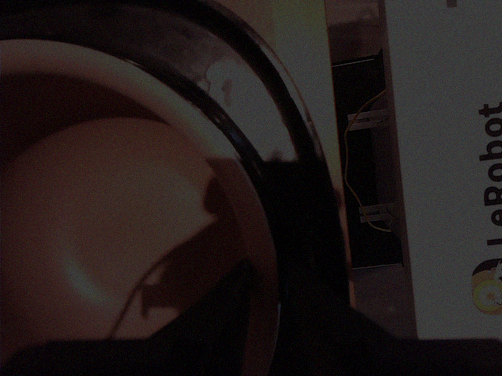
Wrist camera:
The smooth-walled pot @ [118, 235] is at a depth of 6.4 in.
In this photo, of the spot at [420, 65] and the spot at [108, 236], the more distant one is the spot at [420, 65].
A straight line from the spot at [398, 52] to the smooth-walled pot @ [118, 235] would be 7.4 in long.
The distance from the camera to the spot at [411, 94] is 8.6 in.
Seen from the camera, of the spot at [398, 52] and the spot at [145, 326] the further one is the spot at [398, 52].
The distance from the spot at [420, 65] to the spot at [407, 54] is 0.4 in.
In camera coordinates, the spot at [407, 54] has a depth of 8.5 in.
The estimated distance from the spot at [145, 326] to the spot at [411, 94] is 7.8 in.
